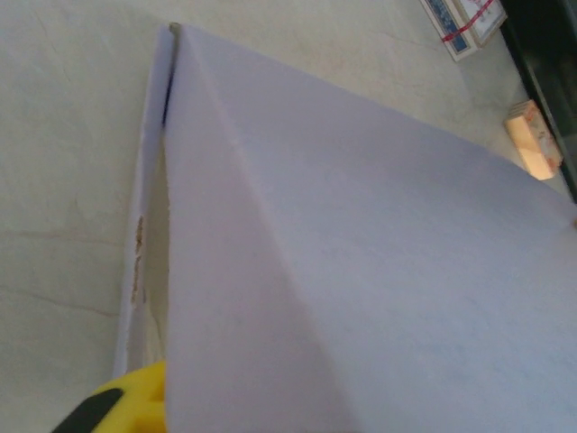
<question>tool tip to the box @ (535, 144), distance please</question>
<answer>283 mm</answer>
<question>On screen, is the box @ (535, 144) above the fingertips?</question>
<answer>yes</answer>
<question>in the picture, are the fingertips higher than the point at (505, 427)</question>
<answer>yes</answer>
